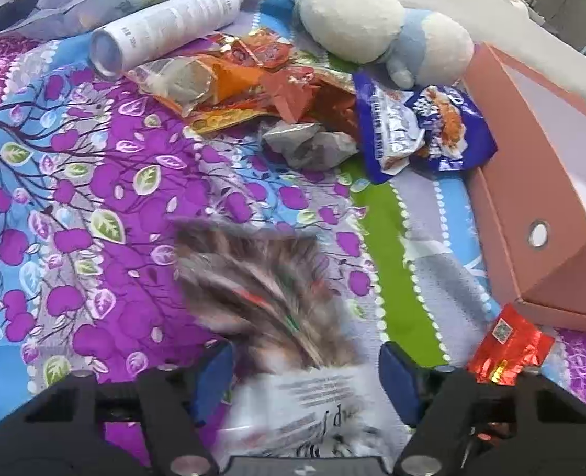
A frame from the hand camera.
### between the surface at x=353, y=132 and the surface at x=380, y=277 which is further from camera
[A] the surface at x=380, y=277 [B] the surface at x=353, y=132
B

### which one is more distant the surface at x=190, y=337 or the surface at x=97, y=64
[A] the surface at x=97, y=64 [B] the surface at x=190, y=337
A

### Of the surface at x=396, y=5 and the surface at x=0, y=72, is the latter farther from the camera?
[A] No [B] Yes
A

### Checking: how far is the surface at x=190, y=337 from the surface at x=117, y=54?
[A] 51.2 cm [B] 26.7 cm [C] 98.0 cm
B

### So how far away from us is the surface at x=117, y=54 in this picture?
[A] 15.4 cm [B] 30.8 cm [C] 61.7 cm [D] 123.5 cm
B

